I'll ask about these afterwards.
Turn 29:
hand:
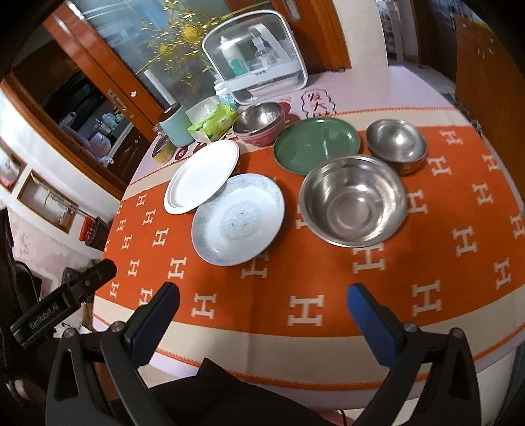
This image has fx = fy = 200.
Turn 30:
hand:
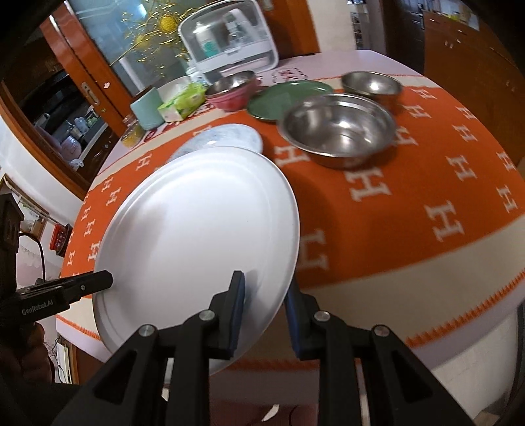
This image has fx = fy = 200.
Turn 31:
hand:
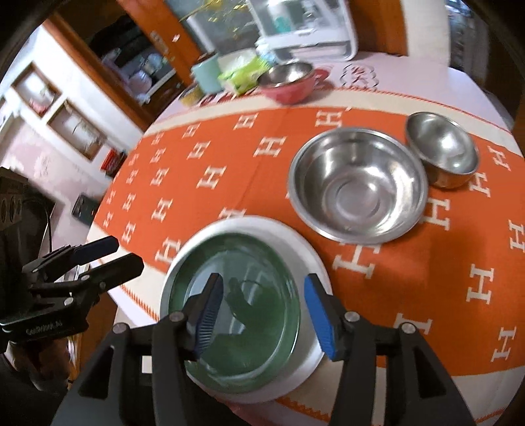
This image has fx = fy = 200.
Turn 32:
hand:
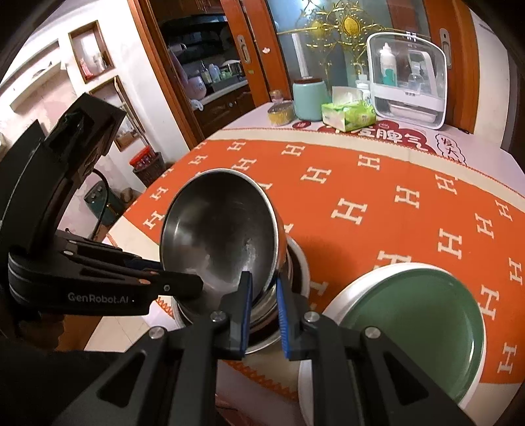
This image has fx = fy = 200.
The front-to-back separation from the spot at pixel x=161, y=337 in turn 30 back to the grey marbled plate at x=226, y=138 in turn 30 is 24.6 centimetres.
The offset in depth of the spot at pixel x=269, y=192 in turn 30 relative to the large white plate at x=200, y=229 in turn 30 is -2.3 centimetres.
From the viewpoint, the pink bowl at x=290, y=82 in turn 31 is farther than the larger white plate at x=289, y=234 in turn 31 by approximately 6.5 centimetres.
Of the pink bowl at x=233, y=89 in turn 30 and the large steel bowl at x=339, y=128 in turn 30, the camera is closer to the large steel bowl.
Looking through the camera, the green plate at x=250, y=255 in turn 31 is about 20.7 centimetres away.
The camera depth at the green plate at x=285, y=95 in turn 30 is 35.0 centimetres.
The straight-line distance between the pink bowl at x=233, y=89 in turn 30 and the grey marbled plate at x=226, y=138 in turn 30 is 11.5 centimetres.
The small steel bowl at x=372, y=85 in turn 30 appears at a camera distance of 24.8 centimetres.
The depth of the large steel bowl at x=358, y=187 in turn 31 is 22.4 centimetres.
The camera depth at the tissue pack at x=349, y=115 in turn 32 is 41.0 centimetres.
